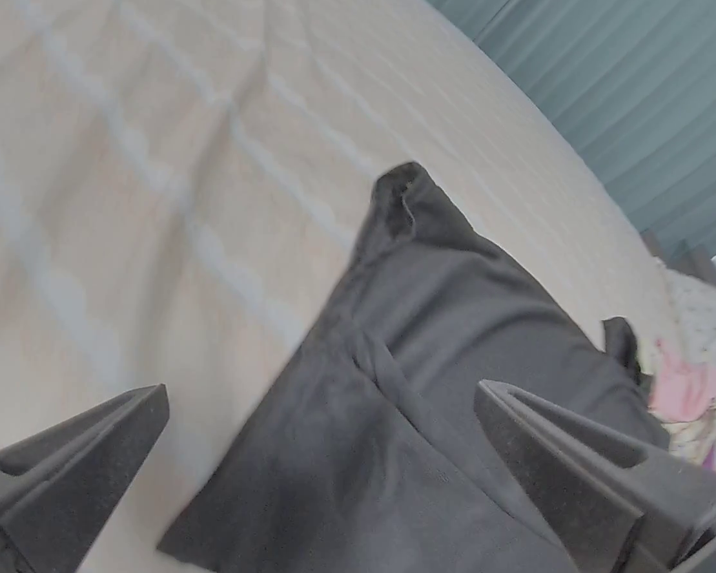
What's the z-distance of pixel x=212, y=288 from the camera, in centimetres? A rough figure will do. Roughly 15 centimetres.
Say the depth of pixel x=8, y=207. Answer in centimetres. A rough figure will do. It's about 10 centimetres away.
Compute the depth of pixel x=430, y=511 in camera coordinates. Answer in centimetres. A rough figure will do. It's roughly 17 centimetres from the lens.
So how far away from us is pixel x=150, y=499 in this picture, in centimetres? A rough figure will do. 11 centimetres, roughly.
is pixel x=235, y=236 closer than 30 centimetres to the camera Yes
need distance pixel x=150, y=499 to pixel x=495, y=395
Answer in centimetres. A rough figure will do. About 13 centimetres, straight-line.
